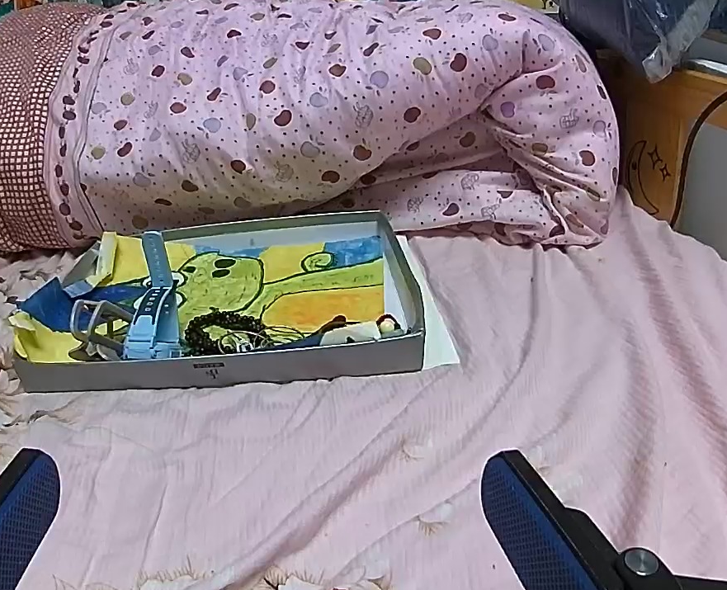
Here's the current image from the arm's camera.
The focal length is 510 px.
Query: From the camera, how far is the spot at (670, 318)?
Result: Approximately 0.383 metres
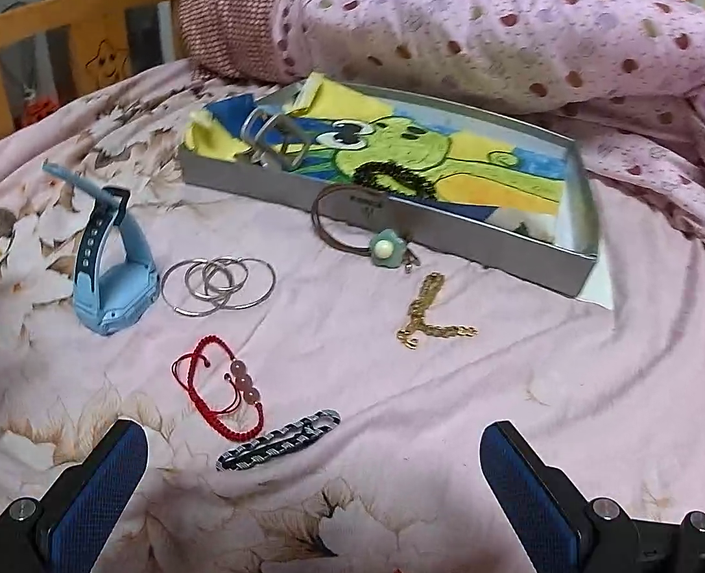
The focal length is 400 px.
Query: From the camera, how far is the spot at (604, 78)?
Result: Approximately 0.319 metres
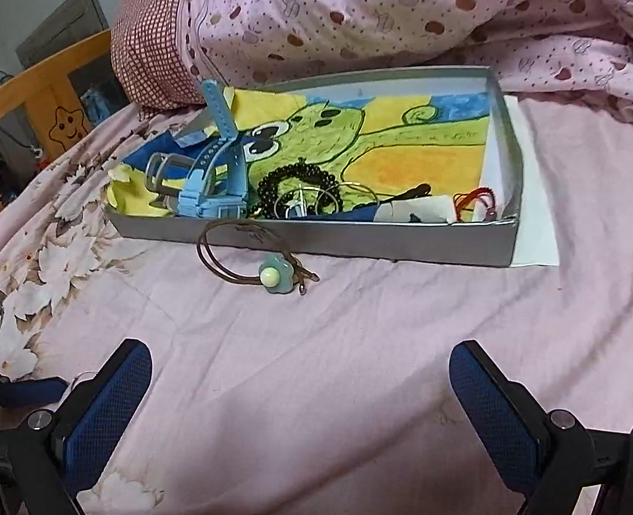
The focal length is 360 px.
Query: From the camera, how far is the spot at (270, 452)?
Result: Approximately 0.146 metres
